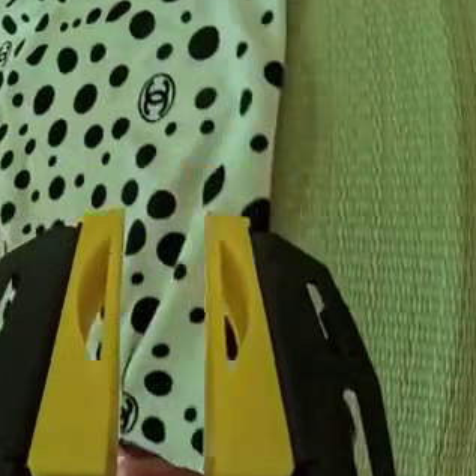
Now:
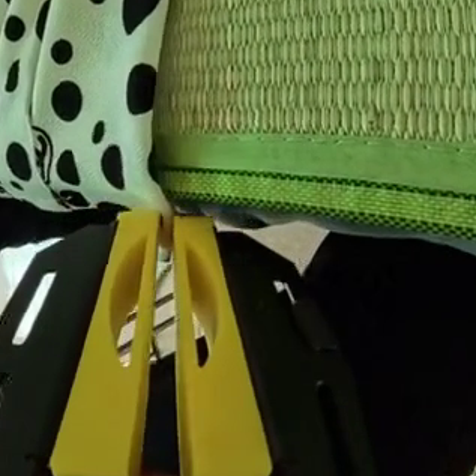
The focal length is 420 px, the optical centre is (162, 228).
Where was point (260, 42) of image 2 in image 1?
hidden
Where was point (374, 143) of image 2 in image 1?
hidden
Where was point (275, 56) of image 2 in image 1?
hidden
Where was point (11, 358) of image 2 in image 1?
on the gripper
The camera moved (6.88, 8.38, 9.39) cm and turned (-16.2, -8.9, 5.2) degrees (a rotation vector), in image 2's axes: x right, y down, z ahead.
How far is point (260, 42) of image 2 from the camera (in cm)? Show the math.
Same point in image 1: hidden, so can't triangulate
Depth ~ 12.6 cm
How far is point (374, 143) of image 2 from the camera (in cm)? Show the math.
Same point in image 1: hidden, so can't triangulate
Depth ~ 10.8 cm
